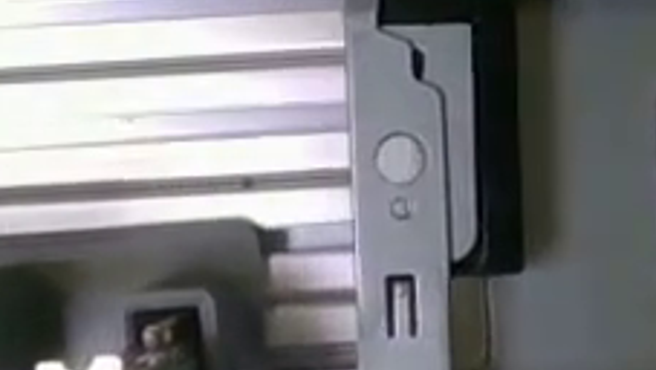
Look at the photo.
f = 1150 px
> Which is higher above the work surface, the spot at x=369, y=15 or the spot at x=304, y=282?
the spot at x=369, y=15
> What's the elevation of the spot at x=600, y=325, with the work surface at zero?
0.155 metres
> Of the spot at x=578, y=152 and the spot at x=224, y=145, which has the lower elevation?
the spot at x=224, y=145
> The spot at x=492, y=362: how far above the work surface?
0.156 metres
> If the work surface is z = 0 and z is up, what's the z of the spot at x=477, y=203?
0.167 metres
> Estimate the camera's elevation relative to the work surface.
0.378 metres
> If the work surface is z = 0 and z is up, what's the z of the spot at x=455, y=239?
0.169 metres
